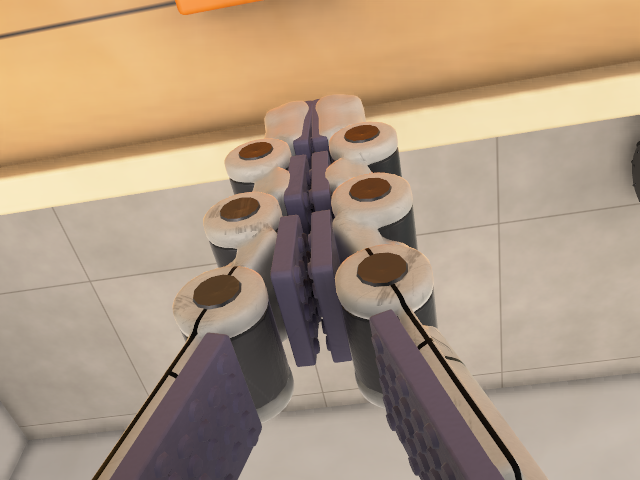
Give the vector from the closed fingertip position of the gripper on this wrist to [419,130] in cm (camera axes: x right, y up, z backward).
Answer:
(3.4, 1.9, -5.6)

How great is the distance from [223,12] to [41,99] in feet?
0.24

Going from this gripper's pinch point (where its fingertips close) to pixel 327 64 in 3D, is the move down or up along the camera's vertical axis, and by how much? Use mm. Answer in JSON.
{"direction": "up", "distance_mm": 41}

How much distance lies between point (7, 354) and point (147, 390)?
1.019 ft

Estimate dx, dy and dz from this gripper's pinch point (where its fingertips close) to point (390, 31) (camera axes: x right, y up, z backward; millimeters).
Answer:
(23, 50, -49)

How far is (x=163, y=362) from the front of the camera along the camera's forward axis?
1343 millimetres

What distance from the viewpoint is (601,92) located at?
0.643ft

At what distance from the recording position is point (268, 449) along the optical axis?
4.441 feet

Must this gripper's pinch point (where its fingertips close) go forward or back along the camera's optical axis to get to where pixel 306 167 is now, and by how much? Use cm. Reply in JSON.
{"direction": "back", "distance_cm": 2.0}

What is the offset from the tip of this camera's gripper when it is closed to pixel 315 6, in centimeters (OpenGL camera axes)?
(-0.1, 5.7, -4.5)

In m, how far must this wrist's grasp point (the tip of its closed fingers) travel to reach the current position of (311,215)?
0.04

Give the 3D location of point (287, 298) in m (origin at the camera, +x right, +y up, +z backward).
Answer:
(-0.005, -0.010, -0.101)

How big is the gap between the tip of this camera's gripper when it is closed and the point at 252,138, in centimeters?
6.6

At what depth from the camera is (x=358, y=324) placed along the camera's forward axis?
0.299 ft

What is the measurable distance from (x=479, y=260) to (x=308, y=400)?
0.53 meters

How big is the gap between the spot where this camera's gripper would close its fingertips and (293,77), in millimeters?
70

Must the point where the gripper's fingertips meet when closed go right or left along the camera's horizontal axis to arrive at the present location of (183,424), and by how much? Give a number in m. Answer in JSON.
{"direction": "left", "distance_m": 0.017}

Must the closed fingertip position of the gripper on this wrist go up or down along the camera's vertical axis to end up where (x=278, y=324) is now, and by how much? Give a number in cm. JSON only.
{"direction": "down", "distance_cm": 3.3}

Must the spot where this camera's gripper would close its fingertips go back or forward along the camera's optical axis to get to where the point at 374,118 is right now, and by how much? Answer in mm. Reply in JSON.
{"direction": "forward", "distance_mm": 54}

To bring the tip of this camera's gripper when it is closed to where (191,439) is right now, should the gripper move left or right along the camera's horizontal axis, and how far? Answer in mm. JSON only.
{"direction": "left", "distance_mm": 17}
